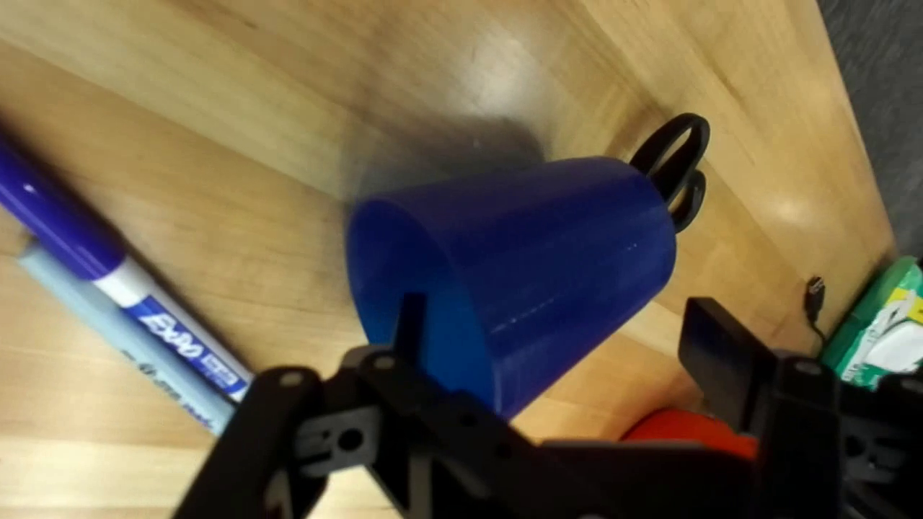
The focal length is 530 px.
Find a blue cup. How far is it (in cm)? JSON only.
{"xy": [562, 246], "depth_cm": 15.3}
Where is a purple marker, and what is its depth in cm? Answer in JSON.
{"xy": [181, 334], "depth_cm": 15.8}
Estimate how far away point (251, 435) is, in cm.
9.2
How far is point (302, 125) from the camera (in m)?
0.159
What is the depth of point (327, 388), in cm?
11.4
